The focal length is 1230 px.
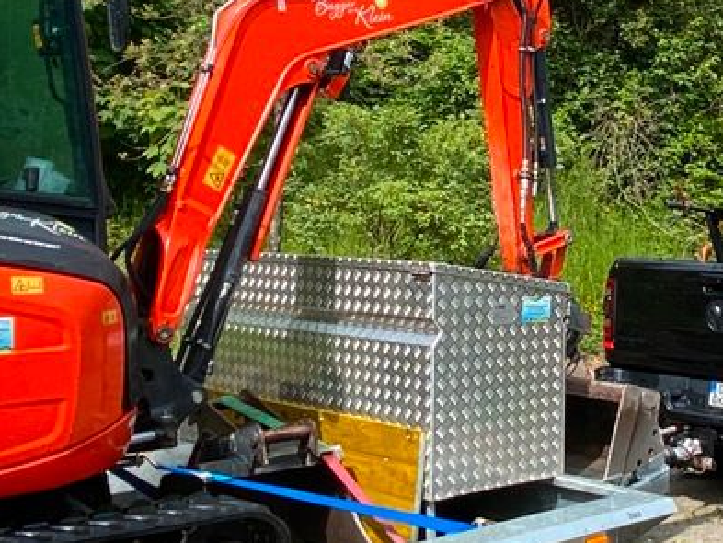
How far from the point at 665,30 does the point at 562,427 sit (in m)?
11.5

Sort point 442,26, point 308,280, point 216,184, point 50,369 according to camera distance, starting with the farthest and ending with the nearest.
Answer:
point 442,26 → point 308,280 → point 216,184 → point 50,369

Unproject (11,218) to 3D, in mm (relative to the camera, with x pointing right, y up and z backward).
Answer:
(-1007, 160, -3808)

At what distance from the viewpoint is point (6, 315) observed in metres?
3.64

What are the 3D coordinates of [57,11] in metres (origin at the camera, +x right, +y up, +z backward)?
(-0.98, 0.86, -4.24)

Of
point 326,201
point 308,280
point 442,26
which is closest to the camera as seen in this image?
point 308,280

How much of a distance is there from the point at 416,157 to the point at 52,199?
25.5ft

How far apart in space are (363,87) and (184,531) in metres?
9.81

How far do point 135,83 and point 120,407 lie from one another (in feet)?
27.5

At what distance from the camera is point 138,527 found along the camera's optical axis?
13.1ft

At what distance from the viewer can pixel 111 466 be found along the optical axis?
14.0 feet

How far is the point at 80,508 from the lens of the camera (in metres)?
4.28

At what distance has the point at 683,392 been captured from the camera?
284 inches

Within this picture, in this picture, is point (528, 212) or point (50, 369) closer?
point (50, 369)

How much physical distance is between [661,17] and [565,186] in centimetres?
399

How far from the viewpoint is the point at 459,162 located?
11.7m

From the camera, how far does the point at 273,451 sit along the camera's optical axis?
485 cm

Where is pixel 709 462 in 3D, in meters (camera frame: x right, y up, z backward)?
(1.92, -1.07, -6.67)

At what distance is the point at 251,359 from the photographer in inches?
221

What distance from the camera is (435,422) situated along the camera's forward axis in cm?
464

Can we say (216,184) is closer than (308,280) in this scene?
Yes

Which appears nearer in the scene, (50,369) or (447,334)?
(50,369)

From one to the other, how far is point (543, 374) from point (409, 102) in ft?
27.2
